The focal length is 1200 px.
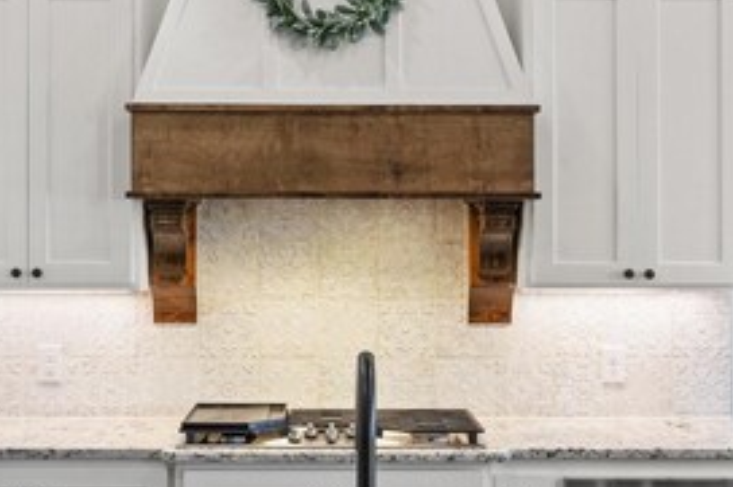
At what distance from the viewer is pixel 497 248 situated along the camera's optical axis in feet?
12.2

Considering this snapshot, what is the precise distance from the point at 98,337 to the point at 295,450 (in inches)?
38.4

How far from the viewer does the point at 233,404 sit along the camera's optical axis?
391 centimetres

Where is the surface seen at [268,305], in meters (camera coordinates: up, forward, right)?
(-0.21, 3.98, -0.33)

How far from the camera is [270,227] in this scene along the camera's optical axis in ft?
13.1

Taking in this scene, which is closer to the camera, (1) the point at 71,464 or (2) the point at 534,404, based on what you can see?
(1) the point at 71,464

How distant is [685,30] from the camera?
12.0ft

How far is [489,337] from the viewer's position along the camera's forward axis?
400 cm

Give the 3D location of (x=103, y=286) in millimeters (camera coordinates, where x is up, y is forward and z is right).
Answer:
(-133, 3666, -811)

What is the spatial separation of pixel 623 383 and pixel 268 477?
1310 mm

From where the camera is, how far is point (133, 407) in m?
3.98

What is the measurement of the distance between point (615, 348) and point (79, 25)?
2014 millimetres

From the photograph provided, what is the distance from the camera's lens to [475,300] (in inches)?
154

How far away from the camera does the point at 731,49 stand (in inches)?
144

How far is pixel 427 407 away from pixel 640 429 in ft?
2.25

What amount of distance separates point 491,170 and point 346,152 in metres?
0.44

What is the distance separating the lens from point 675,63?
3671mm

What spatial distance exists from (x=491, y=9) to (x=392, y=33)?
31 cm

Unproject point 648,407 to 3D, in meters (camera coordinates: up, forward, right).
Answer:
(-0.54, 3.99, 0.93)
